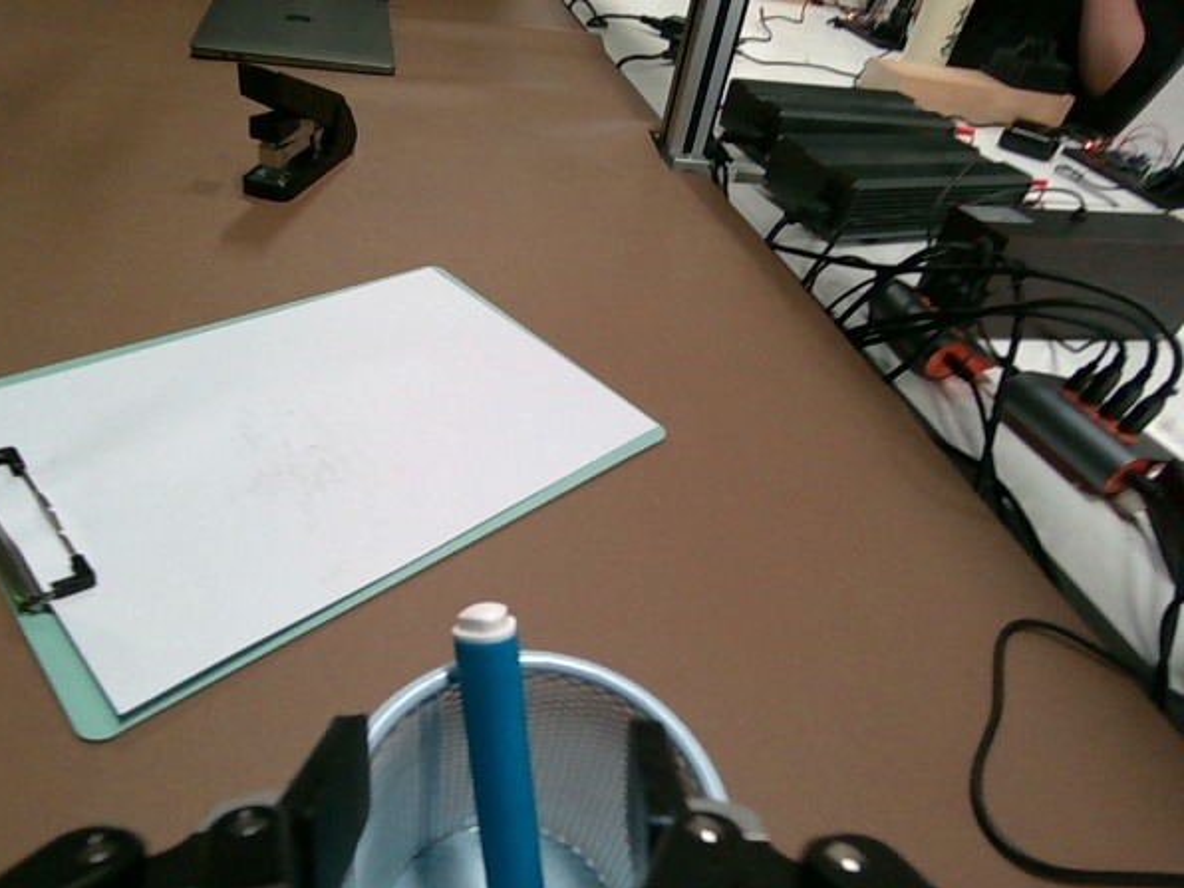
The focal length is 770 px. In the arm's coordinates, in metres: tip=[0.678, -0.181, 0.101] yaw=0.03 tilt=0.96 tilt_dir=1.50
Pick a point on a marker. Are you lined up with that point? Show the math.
Marker: at (503, 797)
Spot straight below the gripper: (495, 795)
Error right in the image ≈ 0.002 m
Error up in the image ≈ 0.001 m
Image right, in the arm's axes = (cos(yaw), sin(yaw)) = (cos(0.03), sin(0.03)) = (1.000, 0.030)
Image up, in the arm's axes = (-sin(yaw), cos(yaw)) = (-0.030, 1.000)
Move = error right × image right + error up × image up = 0.002 × (1.000, 0.030) + 0.001 × (-0.030, 1.000) = (0.002, 0.001) m
Goal = tip + move = (0.678, -0.181) + (0.002, 0.001) = (0.680, -0.180) m
Distance to move = √(0.002² + 0.001²) = 0.002 m
Lined up (within 0.02 m)? 0.002 < 0.02, so yes
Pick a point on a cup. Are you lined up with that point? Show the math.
Cup: at (581, 692)
Spot straight below the gripper: (495, 795)
Error right in the image ≈ 0.021 m
Error up in the image ≈ 0.028 m
Image right, in the arm's axes = (cos(yaw), sin(yaw)) = (cos(0.03), sin(0.03)) = (1.000, 0.030)
Image up, in the arm's axes = (-sin(yaw), cos(yaw)) = (-0.030, 1.000)
Move = error right × image right + error up × image up = 0.021 × (1.000, 0.030) + 0.028 × (-0.030, 1.000) = (0.020, 0.029) m
Goal = tip + move = (0.678, -0.181) + (0.020, 0.029) = (0.698, -0.152) m
Distance to move = √(0.020² + 0.029²) = 0.035 m
Lined up (within 0.02 m)? 0.035 ≥ 0.02, so no
